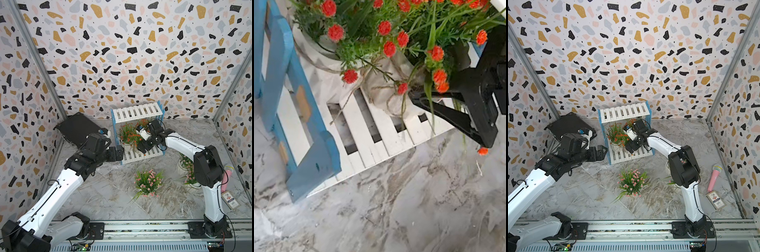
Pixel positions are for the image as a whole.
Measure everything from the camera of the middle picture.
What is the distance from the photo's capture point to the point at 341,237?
0.324 m

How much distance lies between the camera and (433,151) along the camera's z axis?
385 millimetres

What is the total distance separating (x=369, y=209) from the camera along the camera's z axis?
341 millimetres

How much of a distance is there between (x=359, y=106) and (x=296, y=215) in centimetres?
12.1

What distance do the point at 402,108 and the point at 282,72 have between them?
152mm

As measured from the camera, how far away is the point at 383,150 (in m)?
0.347

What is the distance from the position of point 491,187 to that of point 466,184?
0.034 m

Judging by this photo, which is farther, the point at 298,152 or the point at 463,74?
the point at 298,152

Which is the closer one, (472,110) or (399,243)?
(472,110)

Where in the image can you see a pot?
[382, 98]

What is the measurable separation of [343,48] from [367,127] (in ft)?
0.479

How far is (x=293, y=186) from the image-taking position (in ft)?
0.955

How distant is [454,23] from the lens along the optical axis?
0.736ft

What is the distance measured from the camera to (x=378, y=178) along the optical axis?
0.353 meters

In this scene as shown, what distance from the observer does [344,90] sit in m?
0.302

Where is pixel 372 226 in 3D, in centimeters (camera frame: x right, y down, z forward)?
(-0.9, 9.5, 33.7)

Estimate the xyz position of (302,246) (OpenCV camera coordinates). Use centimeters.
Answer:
(-7.3, 10.5, 30.9)

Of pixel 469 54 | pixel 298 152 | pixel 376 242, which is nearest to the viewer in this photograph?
pixel 469 54
